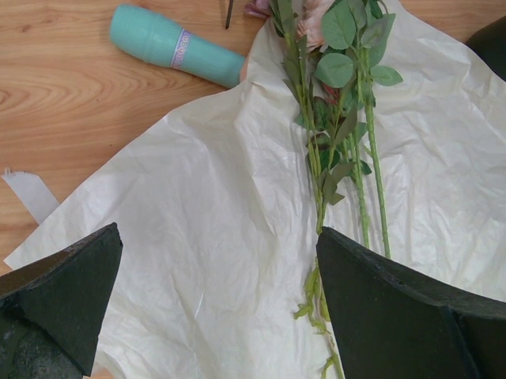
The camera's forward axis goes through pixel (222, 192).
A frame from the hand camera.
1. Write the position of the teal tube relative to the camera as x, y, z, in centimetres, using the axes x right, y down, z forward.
(-6.9, -14.3, 30.4)
